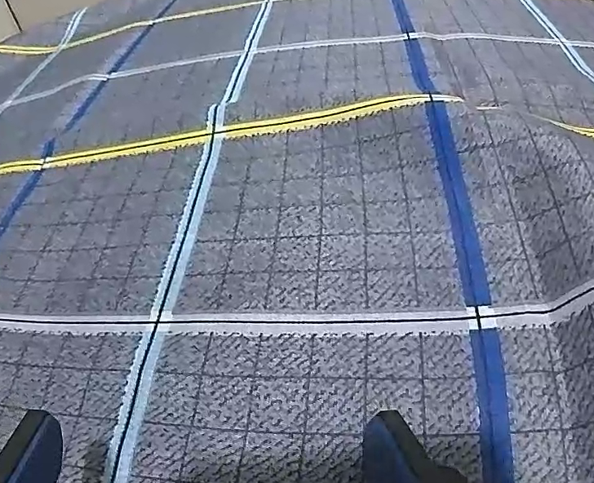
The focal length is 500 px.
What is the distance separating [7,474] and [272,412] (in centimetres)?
7.6

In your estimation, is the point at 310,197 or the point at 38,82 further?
the point at 38,82

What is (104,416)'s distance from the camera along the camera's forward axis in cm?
13.8

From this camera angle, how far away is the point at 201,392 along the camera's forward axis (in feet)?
0.460

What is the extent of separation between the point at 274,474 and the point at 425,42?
25.9cm

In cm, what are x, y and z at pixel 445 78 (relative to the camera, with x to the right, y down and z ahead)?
(8.0, -8.6, 24.8)

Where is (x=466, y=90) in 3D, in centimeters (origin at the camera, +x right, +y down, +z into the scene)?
(8.8, -7.7, 23.8)

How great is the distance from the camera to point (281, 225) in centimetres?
18.7

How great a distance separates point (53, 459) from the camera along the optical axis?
0.092 meters

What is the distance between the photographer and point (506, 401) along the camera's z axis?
0.123 m

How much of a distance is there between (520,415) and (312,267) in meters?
0.083

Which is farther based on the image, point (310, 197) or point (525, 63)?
point (525, 63)

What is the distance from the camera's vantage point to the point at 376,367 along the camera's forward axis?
0.453 feet

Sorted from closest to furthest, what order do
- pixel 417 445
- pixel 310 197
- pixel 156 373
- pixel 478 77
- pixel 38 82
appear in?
pixel 417 445, pixel 156 373, pixel 310 197, pixel 478 77, pixel 38 82

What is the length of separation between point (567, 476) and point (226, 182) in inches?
6.62

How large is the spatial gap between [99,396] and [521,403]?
125mm

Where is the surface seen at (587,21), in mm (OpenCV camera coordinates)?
(218, -161, 297)

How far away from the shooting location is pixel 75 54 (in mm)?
393

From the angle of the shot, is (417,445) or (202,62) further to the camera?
(202,62)

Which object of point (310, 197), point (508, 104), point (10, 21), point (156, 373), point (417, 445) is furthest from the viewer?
point (10, 21)

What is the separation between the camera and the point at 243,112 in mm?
252

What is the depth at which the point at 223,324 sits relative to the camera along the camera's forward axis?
0.515ft

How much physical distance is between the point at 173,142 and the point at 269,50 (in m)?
0.107
